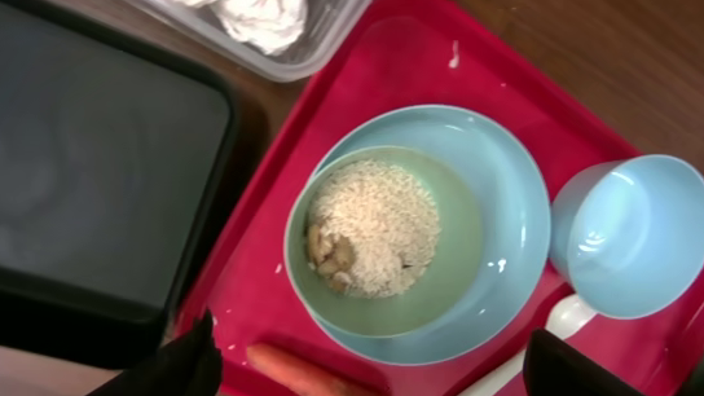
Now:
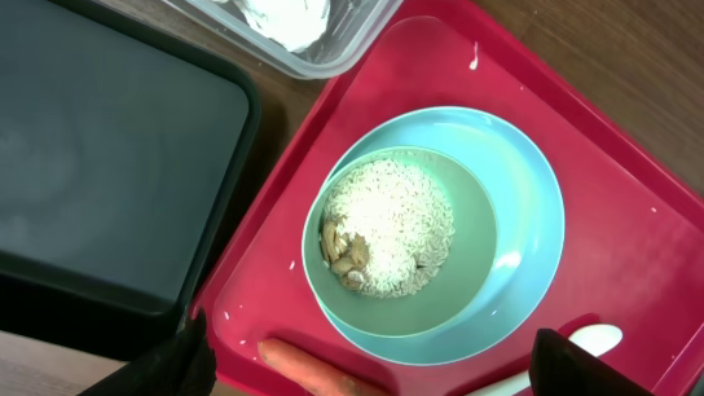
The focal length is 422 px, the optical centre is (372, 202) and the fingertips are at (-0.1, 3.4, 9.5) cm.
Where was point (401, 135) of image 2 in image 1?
[383, 134]
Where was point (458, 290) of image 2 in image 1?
[446, 289]
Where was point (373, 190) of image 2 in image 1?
[356, 191]
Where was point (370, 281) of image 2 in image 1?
[357, 282]
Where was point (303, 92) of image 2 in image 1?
[283, 95]
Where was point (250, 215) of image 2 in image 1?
[234, 219]
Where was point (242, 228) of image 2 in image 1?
[226, 232]
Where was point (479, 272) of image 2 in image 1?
[466, 270]
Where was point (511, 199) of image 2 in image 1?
[496, 197]
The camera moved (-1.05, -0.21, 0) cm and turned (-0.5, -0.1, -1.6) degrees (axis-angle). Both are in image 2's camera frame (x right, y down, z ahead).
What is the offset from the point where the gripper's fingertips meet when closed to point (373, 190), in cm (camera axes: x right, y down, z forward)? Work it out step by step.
Match in image 1: (356, 191)
Lens distortion: small
Corrected for the turn = (356, 191) rotated by (0.5, 0.1, 1.6) degrees = (357, 187)
Disparity in x = 357 - 373 = -16 px
Pixels from centre = 357 - 372 = -15 px
Depth = (focal length · move right - pixels from centre · move ahead) / disparity = (422 · (-1.05) - (-15) · 0) / (-16) = (-443.1 - 0) / (-16) = -443.1 / (-16) = 27.7 cm
Right of the camera = (x - centre x) · depth / focal length = (373 - 372) · 27.7 / 422 = 0.1 cm
Down from the camera = (y - centre y) · depth / focal length = (190 - 202) · 27.7 / 422 = -0.8 cm
From the fingertips = (right, down, depth) - fingertips = (0.1, -0.8, 27.7) - (-0.1, 3.4, 9.5) = (0.2, -4.2, 18.2) cm
Is that point where the fingertips would close? no
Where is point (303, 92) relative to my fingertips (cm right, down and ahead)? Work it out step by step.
Match in image 1: (283, 95)
Lens distortion: small
Corrected for the turn = (283, 95) rotated by (0.5, 0.1, 1.6) degrees = (287, 89)
Disparity in x = 287 - 303 = -16 px
Pixels from centre = 287 - 372 = -85 px
Depth = (focal length · move right - pixels from centre · move ahead) / disparity = (422 · (-1.05) - (-85) · 0) / (-16) = (-443.1 - 0) / (-16) = -443.1 / (-16) = 27.7 cm
Right of the camera = (x - centre x) · depth / focal length = (303 - 372) · 27.7 / 422 = -4.5 cm
Down from the camera = (y - centre y) · depth / focal length = (92 - 202) · 27.7 / 422 = -7.2 cm
From the fingertips = (right, down, depth) - fingertips = (-4.5, -7.2, 27.7) - (-0.1, 3.4, 9.5) = (-4.4, -10.6, 18.2) cm
Is that point where the fingertips would close? no
